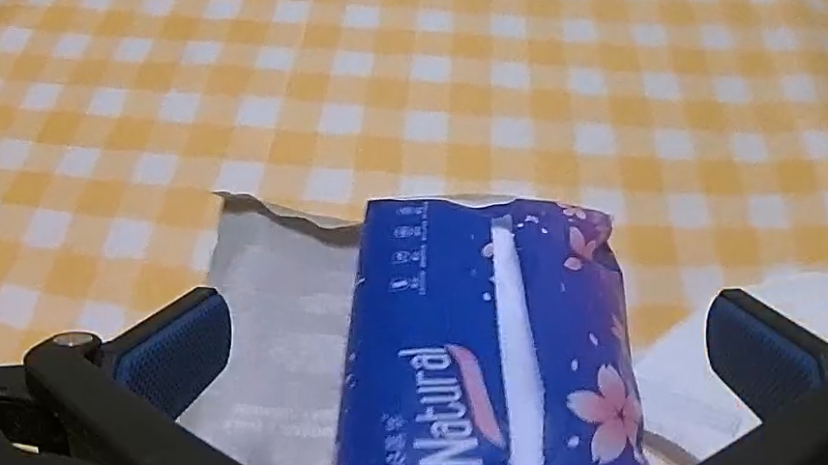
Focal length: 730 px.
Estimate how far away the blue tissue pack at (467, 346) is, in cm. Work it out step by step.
True span ≈ 7.7 cm
Opposite edges: (349, 341), (629, 353)
Span in the image = sqrt((629 - 349)^2 + (353 - 341)^2) = 280 px
Distance from the camera = focal length * true span / span in the image = 730 * 7.7 / 280 = 20.1 cm
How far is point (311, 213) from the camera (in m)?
0.28
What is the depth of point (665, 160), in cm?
32.3
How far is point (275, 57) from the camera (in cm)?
34.8
